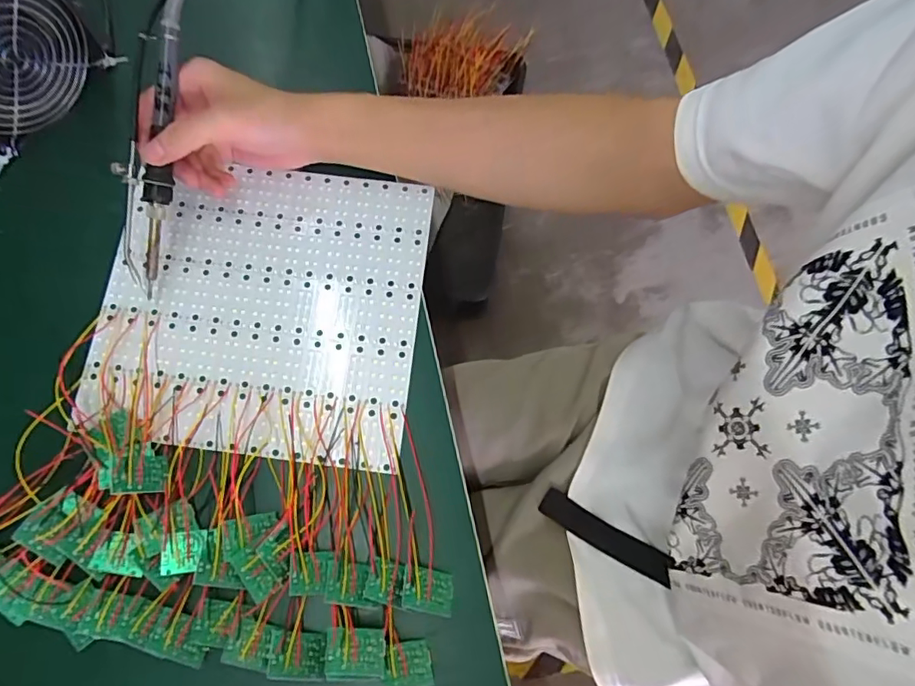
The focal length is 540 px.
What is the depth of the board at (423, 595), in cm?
35.0
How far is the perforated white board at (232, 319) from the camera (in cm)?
40.9
